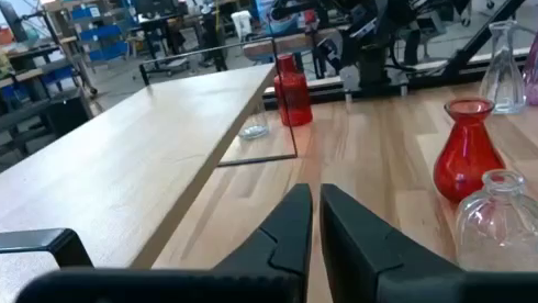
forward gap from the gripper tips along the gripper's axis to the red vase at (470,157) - 21.5 cm
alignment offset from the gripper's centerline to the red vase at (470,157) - 16.5 cm to the right and 7.7 cm down
